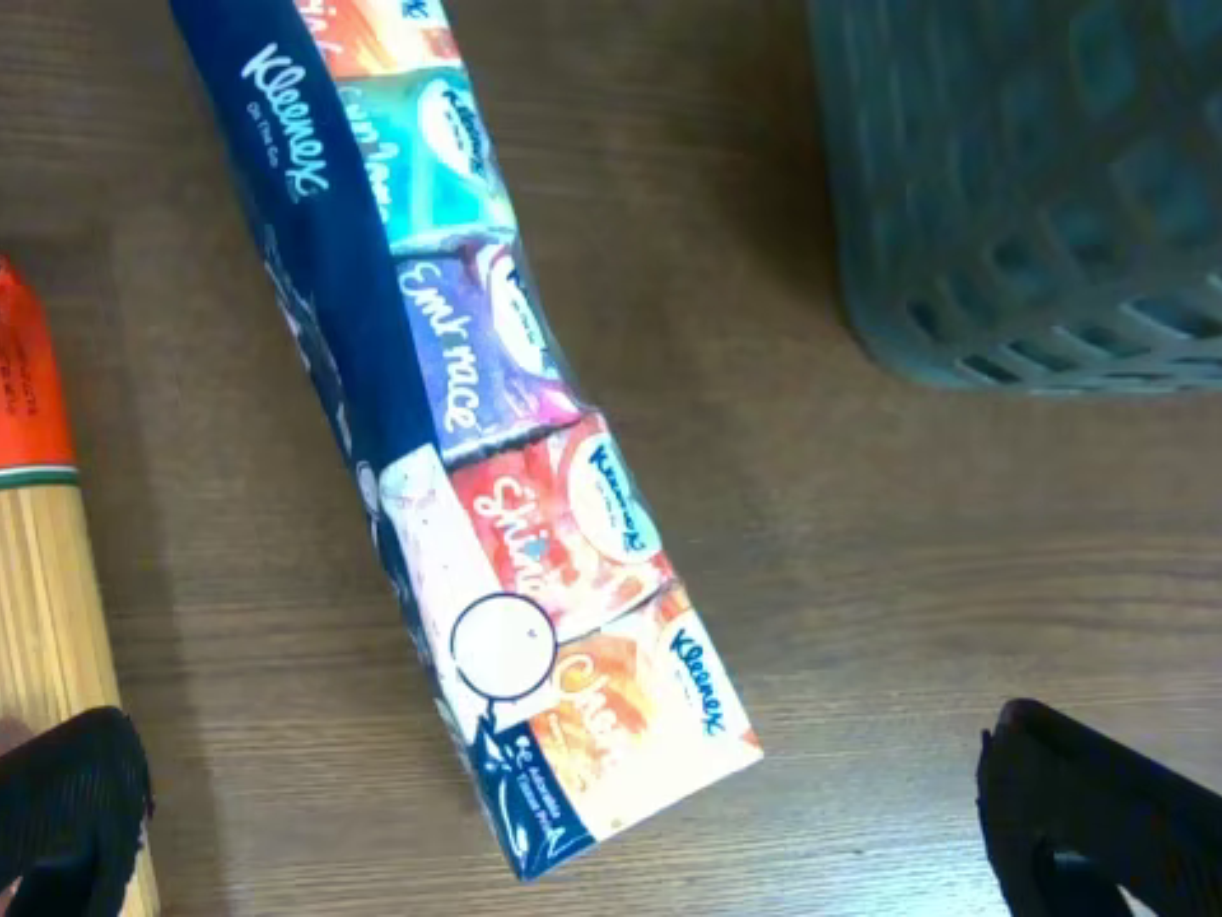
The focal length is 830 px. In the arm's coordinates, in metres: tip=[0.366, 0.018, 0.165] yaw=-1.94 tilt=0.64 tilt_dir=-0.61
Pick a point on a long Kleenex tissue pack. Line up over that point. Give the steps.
Long Kleenex tissue pack: pixel (589, 701)
Where the gripper would land: (497, 669)
Error right in the image ≈ 0.023 m
Error up in the image ≈ -0.008 m
Image right, in the arm's axes = (cos(yaw), sin(yaw)) = (cos(-1.94), sin(-1.94)) = (-0.361, -0.933)
Image up, in the arm's axes = (-sin(yaw), cos(yaw)) = (0.933, -0.361)
Move = error right × image right + error up × image up = 0.023 × (-0.361, -0.933) + (-0.008) × (0.933, -0.361) = (-0.016, -0.019) m
Target = tip + move = (0.366, 0.018) + (-0.016, -0.019) = (0.350, -0.001) m
Distance to move = √((-0.016)² + (-0.019)²) = 0.025 m
Lined up already (within 0.02 m)? 0.025 ≥ 0.02, so no
